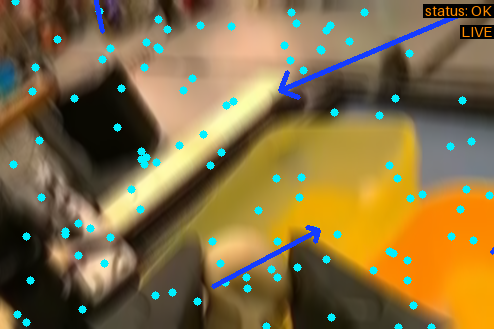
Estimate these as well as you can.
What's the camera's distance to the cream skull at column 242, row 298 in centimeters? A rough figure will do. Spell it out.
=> nine centimetres
